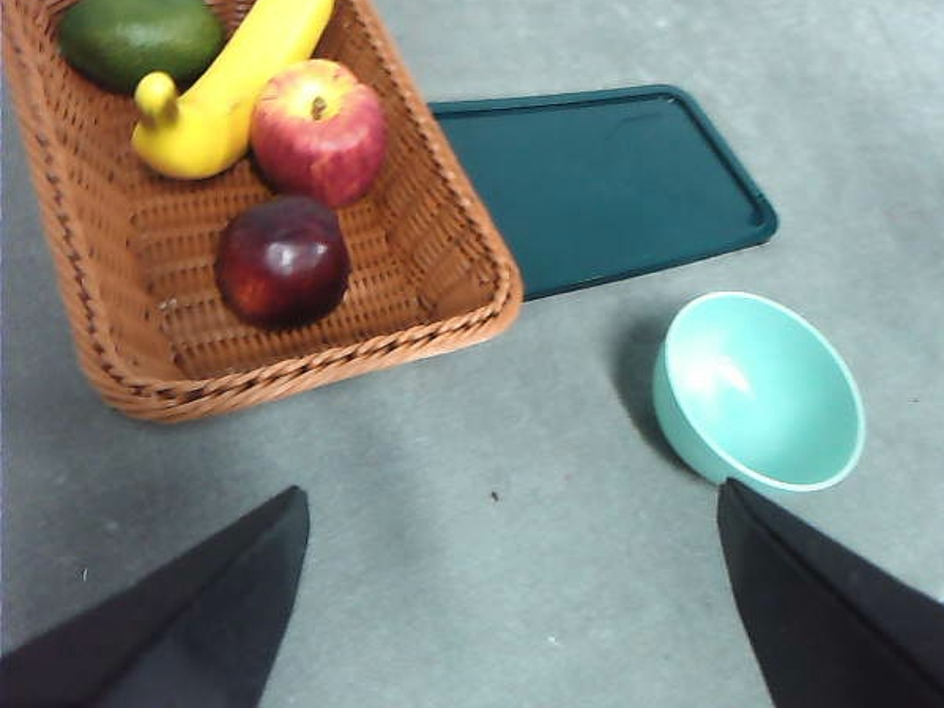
Right now, the yellow banana at pixel (238, 70) is 0.34 m from the gripper tips.
Relative to the fingertips, the closer of the green round fruit at pixel (139, 32) and the red apple at pixel (319, 128) is the red apple.
The brown woven basket at pixel (459, 289) sits 0.26 m from the gripper's fingertips.
